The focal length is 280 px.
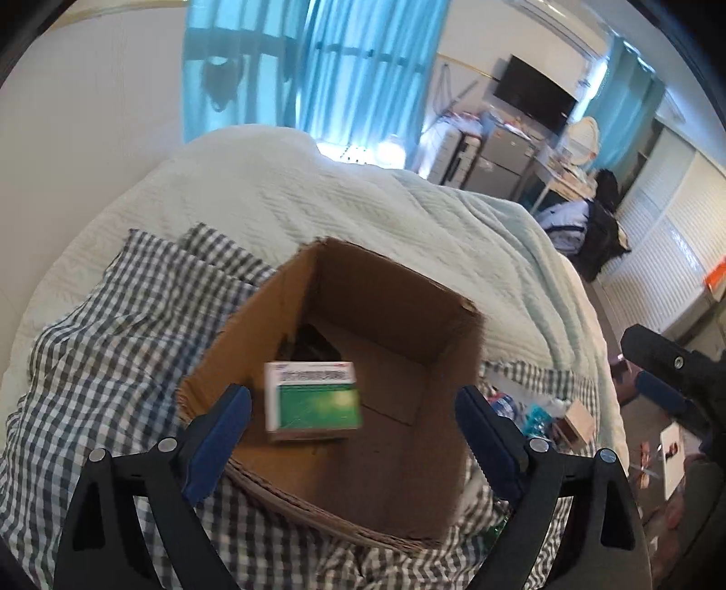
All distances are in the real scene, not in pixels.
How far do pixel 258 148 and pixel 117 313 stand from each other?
517 millimetres

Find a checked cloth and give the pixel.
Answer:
(114,341)

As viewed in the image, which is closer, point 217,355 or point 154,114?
point 217,355

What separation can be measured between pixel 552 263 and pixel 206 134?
3.276 ft

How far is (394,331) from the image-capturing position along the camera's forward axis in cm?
38.5

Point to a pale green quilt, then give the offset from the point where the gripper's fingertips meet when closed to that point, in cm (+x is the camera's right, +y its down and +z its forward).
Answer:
(363, 200), offset (2.3, -28.1, 46.3)

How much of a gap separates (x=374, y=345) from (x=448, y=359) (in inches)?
4.57

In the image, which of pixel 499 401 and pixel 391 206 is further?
pixel 391 206

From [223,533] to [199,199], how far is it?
1.721ft

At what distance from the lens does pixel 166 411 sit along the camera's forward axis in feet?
0.802

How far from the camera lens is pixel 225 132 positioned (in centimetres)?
58.0

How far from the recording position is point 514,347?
1.485 feet

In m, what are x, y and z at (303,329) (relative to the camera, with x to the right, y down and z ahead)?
(-0.071, 0.028, 0.385)

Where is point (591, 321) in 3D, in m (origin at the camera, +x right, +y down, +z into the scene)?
(0.730, 0.035, 0.626)

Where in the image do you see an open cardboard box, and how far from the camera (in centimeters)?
(386, 304), 36.1 centimeters

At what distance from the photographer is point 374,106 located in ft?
5.808

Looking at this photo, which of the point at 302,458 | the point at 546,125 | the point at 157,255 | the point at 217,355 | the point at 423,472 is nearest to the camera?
the point at 217,355

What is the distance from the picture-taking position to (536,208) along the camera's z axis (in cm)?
174.8

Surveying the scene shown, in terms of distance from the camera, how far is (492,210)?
2.398ft

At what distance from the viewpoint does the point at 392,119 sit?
5.984 ft
